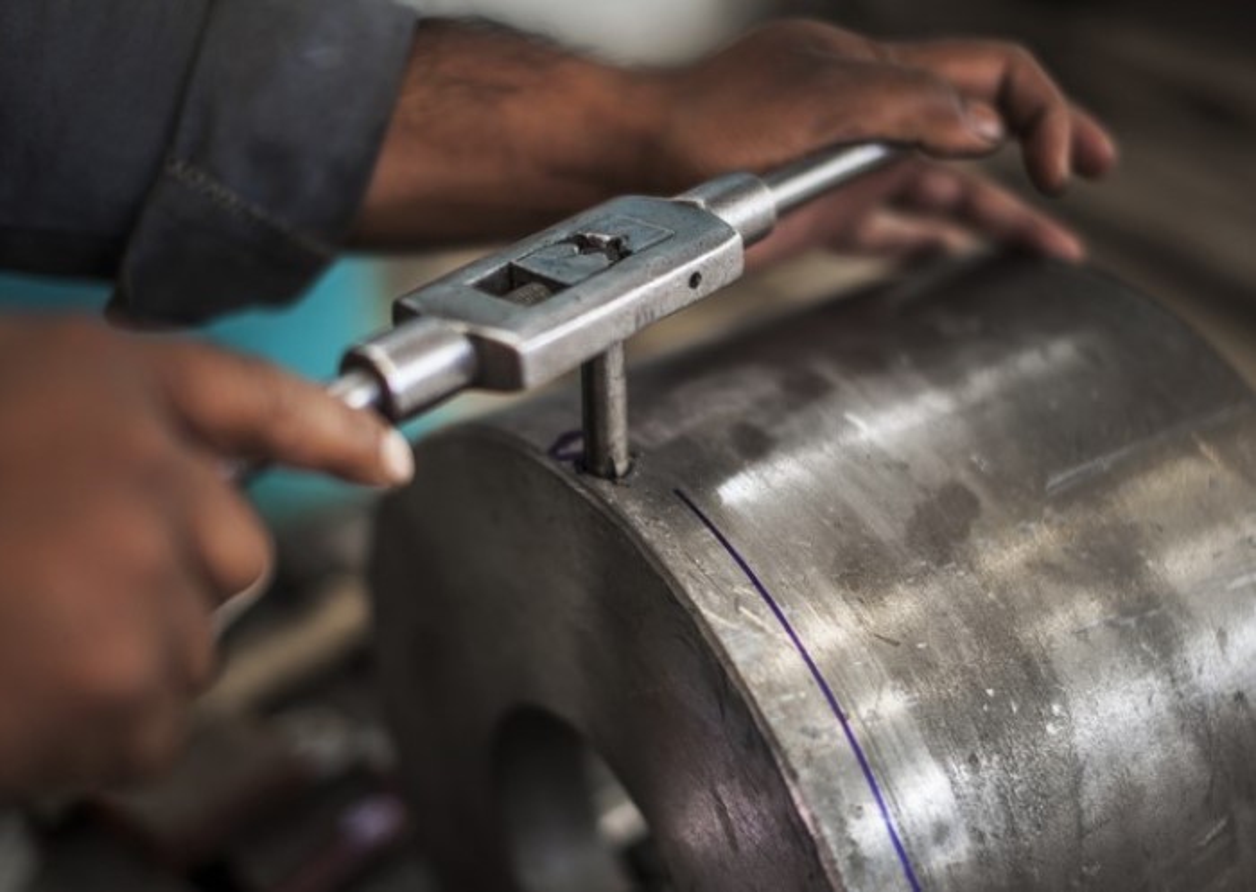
point 173,144 compared to the grey metal tool at 580,295, nearer: the grey metal tool at 580,295
point 955,469 observed depth: 706 mm
point 1201,379 camera range: 754 mm
camera-to-point 264,13 distance: 815 mm
